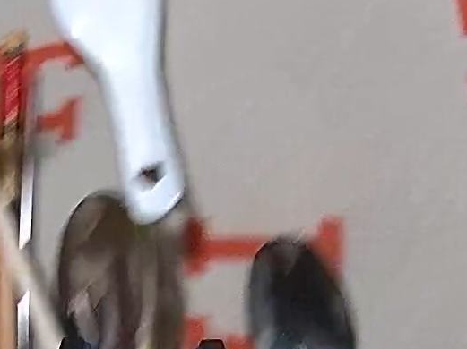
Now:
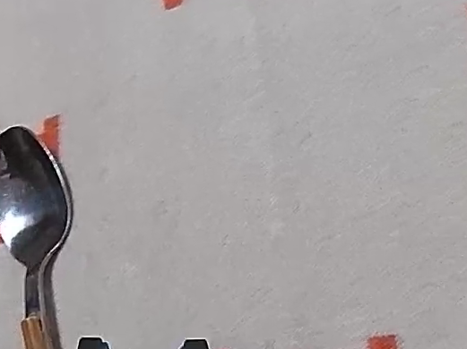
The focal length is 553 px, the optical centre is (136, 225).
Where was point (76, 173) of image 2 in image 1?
[366, 299]
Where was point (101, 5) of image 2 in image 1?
[391, 82]
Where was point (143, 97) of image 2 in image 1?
[453, 232]
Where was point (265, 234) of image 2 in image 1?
out of view
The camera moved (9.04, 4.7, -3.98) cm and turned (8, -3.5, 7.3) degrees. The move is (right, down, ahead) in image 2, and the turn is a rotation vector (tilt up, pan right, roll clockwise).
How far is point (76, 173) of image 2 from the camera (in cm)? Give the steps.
Same point in image 1: (366, 299)
Lens distortion: too large to triangulate
Depth ≈ 16.9 cm
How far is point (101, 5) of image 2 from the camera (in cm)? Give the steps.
Same point in image 1: (391, 82)
Lens distortion: too large to triangulate
Depth ≈ 18.4 cm
